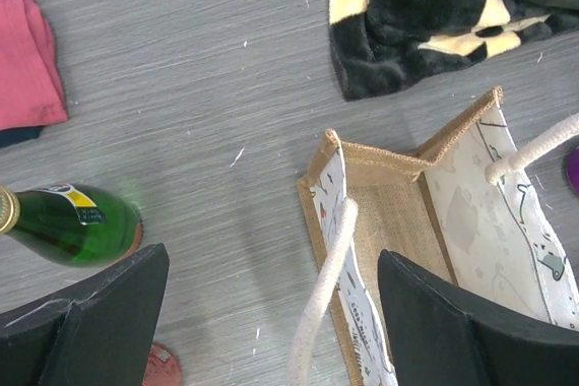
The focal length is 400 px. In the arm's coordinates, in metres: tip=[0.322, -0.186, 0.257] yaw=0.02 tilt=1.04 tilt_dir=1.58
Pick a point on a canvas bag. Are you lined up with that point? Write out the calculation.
Canvas bag: at (421, 212)
Where the gripper would land if lowered vertically: (270, 267)
Offset right in the picture ≈ 0.151 m
Offset up in the picture ≈ 0.055 m
Picture right, in the arm's axes = (cos(yaw), sin(yaw)) = (cos(0.02), sin(0.02)) = (1.000, 0.020)
Picture up, in the arm's axes = (-sin(yaw), cos(yaw)) = (-0.020, 1.000)
Move = offset right × picture right + offset up × picture up = 0.151 × (1.000, 0.020) + 0.055 × (-0.020, 1.000) = (0.150, 0.058) m
Goal = tip + move = (0.322, -0.186) + (0.150, 0.058) = (0.472, -0.128) m
Length of the move = √(0.150² + 0.058²) = 0.161 m
Lined up (within 0.02 m)? 0.161 ≥ 0.02, so no
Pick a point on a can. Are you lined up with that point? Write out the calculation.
Can: at (163, 375)
Where the gripper would land if lowered vertically: (270, 267)
Offset right in the picture ≈ -0.086 m
Offset up in the picture ≈ -0.089 m
Picture right, in the arm's axes = (cos(yaw), sin(yaw)) = (cos(0.02), sin(0.02)) = (1.000, 0.020)
Picture up, in the arm's axes = (-sin(yaw), cos(yaw)) = (-0.020, 1.000)
Move = offset right × picture right + offset up × picture up = -0.086 × (1.000, 0.020) + (-0.089) × (-0.020, 1.000) = (-0.084, -0.091) m
Goal = tip + move = (0.322, -0.186) + (-0.084, -0.091) = (0.238, -0.277) m
Length of the move = √((-0.084)² + (-0.091)²) = 0.124 m
Lined up (within 0.02 m)? 0.124 ≥ 0.02, so no
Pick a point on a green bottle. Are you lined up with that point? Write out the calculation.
Green bottle: at (72, 223)
Where the gripper would land if lowered vertically: (270, 267)
Offset right in the picture ≈ -0.134 m
Offset up in the picture ≈ 0.025 m
Picture right, in the arm's axes = (cos(yaw), sin(yaw)) = (cos(0.02), sin(0.02)) = (1.000, 0.020)
Picture up, in the arm's axes = (-sin(yaw), cos(yaw)) = (-0.020, 1.000)
Move = offset right × picture right + offset up × picture up = -0.134 × (1.000, 0.020) + 0.025 × (-0.020, 1.000) = (-0.135, 0.022) m
Goal = tip + move = (0.322, -0.186) + (-0.135, 0.022) = (0.187, -0.164) m
Length of the move = √((-0.135)² + 0.022²) = 0.137 m
Lined up (within 0.02 m)? 0.137 ≥ 0.02, so no
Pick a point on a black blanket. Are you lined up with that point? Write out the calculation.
Black blanket: at (409, 22)
Where the gripper would land if lowered vertically: (270, 267)
Offset right in the picture ≈ 0.134 m
Offset up in the picture ≈ 0.236 m
Picture right, in the arm's axes = (cos(yaw), sin(yaw)) = (cos(0.02), sin(0.02)) = (1.000, 0.020)
Picture up, in the arm's axes = (-sin(yaw), cos(yaw)) = (-0.020, 1.000)
Move = offset right × picture right + offset up × picture up = 0.134 × (1.000, 0.020) + 0.236 × (-0.020, 1.000) = (0.129, 0.239) m
Goal = tip + move = (0.322, -0.186) + (0.129, 0.239) = (0.451, 0.053) m
Length of the move = √(0.129² + 0.239²) = 0.272 m
Lined up (within 0.02 m)? 0.272 ≥ 0.02, so no
